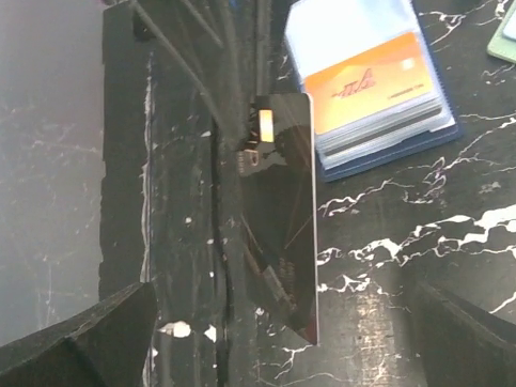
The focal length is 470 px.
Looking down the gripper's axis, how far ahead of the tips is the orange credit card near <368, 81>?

21.1 centimeters

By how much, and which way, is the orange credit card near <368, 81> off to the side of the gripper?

right: 6.7 centimeters

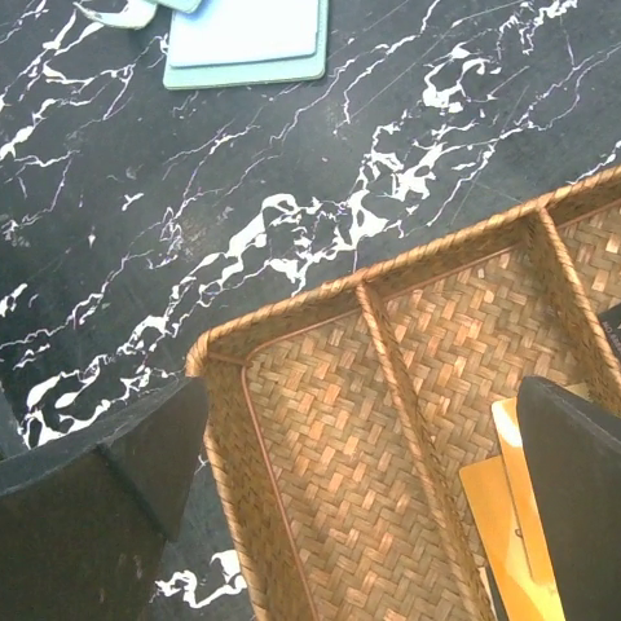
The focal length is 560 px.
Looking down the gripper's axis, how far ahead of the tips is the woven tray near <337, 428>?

6.1 centimeters

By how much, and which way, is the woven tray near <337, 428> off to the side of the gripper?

left: 0.8 centimeters

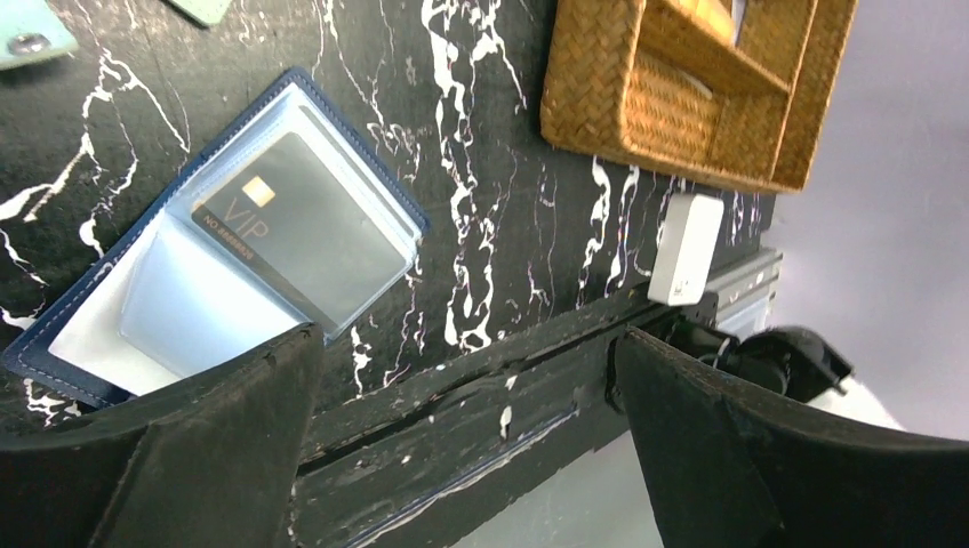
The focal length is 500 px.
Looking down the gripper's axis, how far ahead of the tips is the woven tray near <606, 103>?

17.2 centimeters

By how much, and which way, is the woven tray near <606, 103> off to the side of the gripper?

right: 7.6 centimeters

